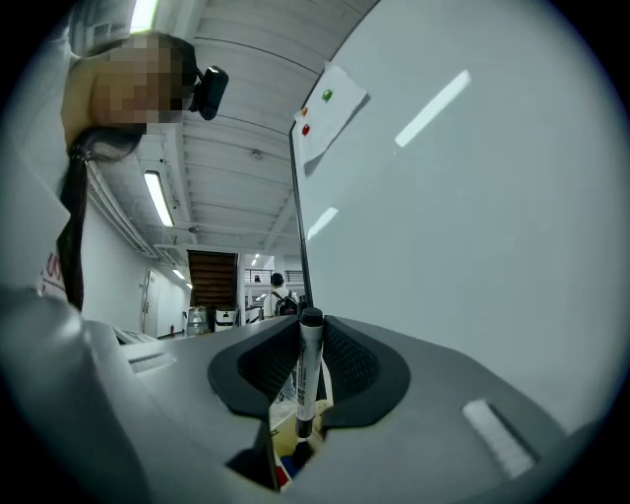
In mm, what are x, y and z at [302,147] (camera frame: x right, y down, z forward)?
(-31, -240, 313)

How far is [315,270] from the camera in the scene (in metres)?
0.232

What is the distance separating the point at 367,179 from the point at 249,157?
1.920m

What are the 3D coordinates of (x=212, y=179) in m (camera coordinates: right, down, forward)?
(-1.412, -0.936, 1.683)

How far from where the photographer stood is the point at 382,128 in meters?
0.129

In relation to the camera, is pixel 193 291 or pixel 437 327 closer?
pixel 437 327

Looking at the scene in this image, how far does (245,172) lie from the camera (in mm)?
1729

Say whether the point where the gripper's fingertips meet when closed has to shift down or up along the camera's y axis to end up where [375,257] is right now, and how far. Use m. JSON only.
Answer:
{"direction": "up", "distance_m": 0.044}

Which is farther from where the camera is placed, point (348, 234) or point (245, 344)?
point (348, 234)

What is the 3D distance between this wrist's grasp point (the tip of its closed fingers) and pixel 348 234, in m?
0.106

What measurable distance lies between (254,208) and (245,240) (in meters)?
1.140

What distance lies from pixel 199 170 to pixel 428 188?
231.8cm

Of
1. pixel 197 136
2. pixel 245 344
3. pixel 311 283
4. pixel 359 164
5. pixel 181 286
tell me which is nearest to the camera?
pixel 245 344

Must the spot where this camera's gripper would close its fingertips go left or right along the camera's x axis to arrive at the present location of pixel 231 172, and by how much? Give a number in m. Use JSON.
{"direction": "left", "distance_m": 1.093}

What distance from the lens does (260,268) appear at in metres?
3.677

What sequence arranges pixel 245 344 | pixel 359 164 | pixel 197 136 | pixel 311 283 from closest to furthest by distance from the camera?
pixel 245 344, pixel 359 164, pixel 311 283, pixel 197 136

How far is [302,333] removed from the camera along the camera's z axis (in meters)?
0.092

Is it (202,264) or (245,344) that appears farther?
(202,264)

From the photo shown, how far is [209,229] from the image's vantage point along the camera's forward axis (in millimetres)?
2624

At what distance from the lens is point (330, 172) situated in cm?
21.2

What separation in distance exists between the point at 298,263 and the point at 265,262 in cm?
111.8

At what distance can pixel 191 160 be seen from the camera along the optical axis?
1.335 meters

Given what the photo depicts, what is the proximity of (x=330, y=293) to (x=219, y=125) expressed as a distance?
1.876 metres

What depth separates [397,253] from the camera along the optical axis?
118 millimetres

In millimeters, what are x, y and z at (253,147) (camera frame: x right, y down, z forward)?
(-706, -1150, 1428)

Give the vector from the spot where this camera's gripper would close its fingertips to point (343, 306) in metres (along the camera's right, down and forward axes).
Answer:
(0.040, 0.018, 0.064)

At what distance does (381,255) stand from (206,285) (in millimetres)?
4595
